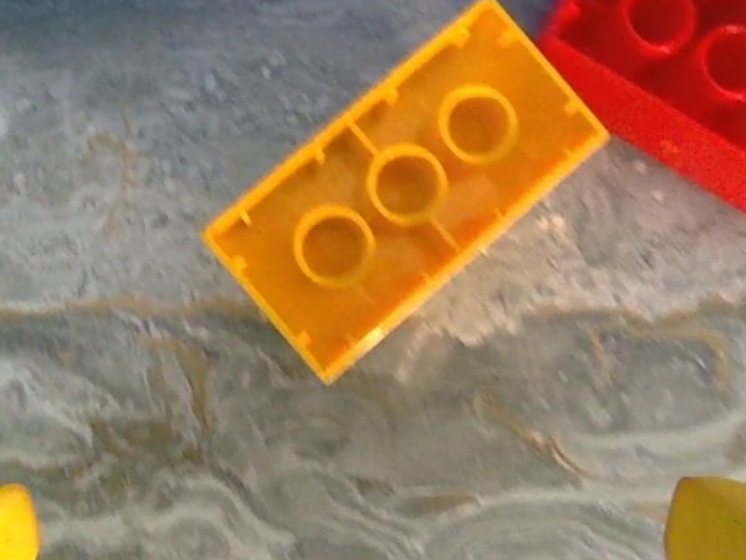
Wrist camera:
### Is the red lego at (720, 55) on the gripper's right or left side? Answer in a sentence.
Aligning the TCP with the red lego at (720, 55) requires a shift to the right.

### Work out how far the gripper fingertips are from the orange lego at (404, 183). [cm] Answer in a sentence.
The gap from the gripper tips to the orange lego at (404, 183) is around 5.6 centimeters.

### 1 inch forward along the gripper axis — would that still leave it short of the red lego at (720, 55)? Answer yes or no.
Yes

